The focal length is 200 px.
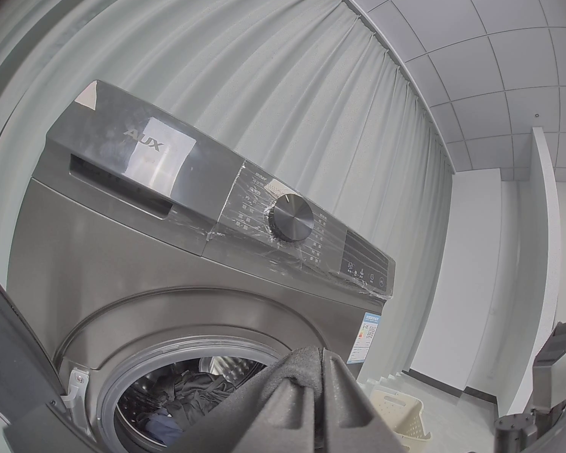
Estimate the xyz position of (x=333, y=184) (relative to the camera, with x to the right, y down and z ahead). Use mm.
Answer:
(262, -226, 1017)

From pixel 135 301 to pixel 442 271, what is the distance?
2752mm

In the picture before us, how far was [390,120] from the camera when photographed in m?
1.338

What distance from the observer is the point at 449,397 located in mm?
1087

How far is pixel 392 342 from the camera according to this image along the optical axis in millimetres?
1405

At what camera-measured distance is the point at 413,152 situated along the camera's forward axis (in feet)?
5.055

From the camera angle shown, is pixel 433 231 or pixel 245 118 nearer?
pixel 245 118

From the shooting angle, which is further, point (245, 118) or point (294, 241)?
point (245, 118)

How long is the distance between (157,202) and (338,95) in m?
1.243

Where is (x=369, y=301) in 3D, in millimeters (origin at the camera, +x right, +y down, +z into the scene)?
(163, 140, 333)

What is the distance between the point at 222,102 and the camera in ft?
2.417

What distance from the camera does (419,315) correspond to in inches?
66.20

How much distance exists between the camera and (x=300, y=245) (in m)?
0.250

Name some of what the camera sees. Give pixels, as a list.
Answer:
- cloth [295,359]

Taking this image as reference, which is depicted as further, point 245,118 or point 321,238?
point 245,118

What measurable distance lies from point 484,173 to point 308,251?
3.301 m

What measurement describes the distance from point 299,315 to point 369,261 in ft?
0.543

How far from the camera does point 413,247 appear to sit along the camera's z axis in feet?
4.963
